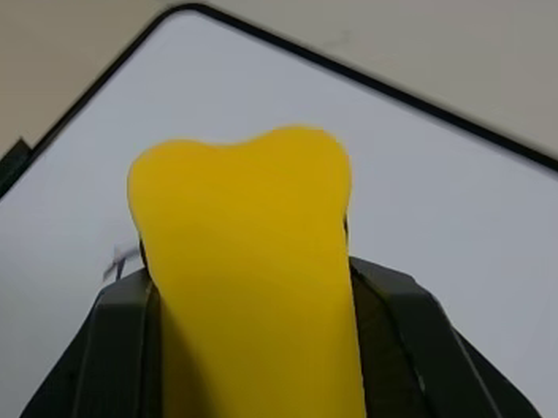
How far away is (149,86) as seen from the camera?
0.635 ft

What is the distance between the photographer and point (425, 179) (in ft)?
0.523

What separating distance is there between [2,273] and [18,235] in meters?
0.012

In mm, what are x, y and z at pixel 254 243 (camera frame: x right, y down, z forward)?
(-4, 5, 94)

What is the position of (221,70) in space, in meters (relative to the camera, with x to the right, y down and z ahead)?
(-0.018, -0.042, 0.189)

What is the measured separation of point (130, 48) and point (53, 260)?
3.00 inches

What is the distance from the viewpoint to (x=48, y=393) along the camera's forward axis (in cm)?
6.7

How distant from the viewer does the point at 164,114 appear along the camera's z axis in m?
0.187

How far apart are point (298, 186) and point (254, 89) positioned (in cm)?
9.0

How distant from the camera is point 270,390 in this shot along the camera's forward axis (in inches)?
3.39

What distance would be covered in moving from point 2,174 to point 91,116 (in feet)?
0.110

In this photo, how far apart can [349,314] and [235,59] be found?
117mm

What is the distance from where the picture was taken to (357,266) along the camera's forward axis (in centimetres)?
10.1

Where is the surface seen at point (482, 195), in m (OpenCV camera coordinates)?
(0.047, -0.003, 0.155)

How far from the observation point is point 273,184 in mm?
98

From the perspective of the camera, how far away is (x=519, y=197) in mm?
153

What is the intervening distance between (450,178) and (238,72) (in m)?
0.069

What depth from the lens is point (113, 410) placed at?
62 millimetres
